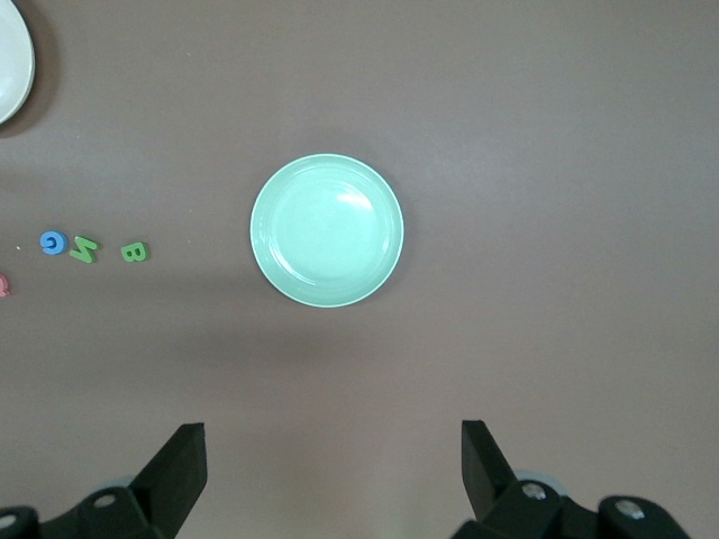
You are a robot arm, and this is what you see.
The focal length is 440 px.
**Question:** What depth would a depth sensor at the camera report for the green plate?
**Answer:** Around 58.4 cm

**Question:** How much is the width of the green plate?
**Answer:** Around 19.9 cm

